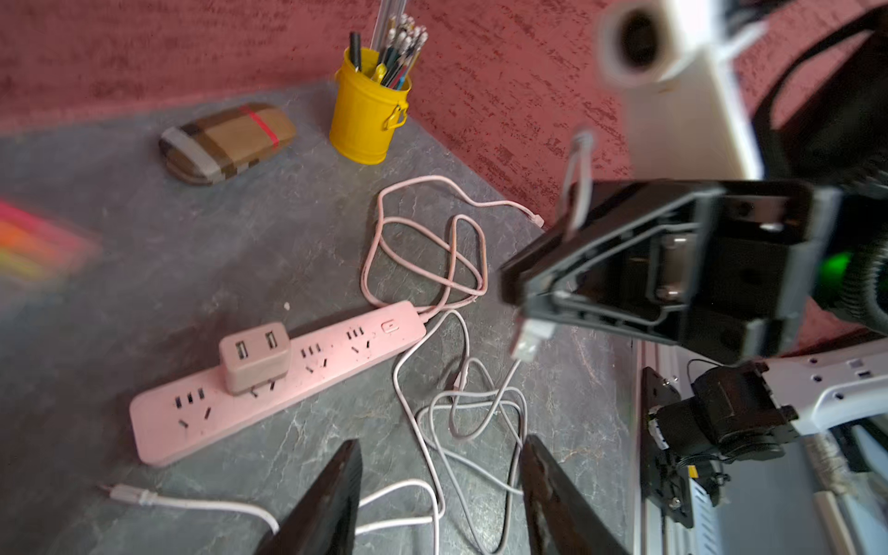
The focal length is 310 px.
Query: What's the forward offset of the pink power strip from the fingertips along the tool axis? Report lengths in centimeters.
Result: 9 cm
Query: Lateral offset, tool tip to the pink power strip? Report lengths in centimeters.
Result: left 17 cm
